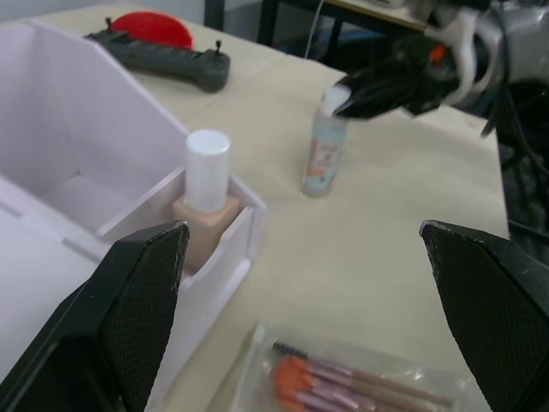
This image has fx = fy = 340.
(1) I need to know which of the spot at x=214, y=96 and the spot at x=528, y=286 is farther from the camera. Tell me briefly.
Solution: The spot at x=214, y=96 lies farther out.
(2) Seen from the camera, which is farther off, the spot at x=410, y=390 or the spot at x=214, y=54? Tell me briefly.
Solution: Looks like the spot at x=214, y=54.
(3) Can you tell how far the spot at x=231, y=281 is from the camera? (Unit: mm) Tell me briefly.
Solution: The depth is 245 millimetres.
(4) How far off is the spot at x=214, y=54 from the spot at x=291, y=344? (Unit: mm) Tell me briefly.
Solution: It's about 435 millimetres.
(5) How far from the spot at x=231, y=281 is the spot at x=528, y=286? (Unit: mm) Tell me briefly.
Solution: Around 203 millimetres, point to point.
(6) How far is the spot at x=291, y=344 from where the picture was taken? (Unit: mm) Tell me briefly.
Solution: Its depth is about 233 millimetres.
(7) Give the depth of the spot at x=314, y=371 relative to the camera. (Unit: mm) Tell me briefly.
Solution: Estimated at 214 millimetres.
(8) what's the real distance the spot at x=410, y=390 to the spot at x=314, y=371
(Unit: mm) Tell me briefly.
Solution: 66 millimetres or so.
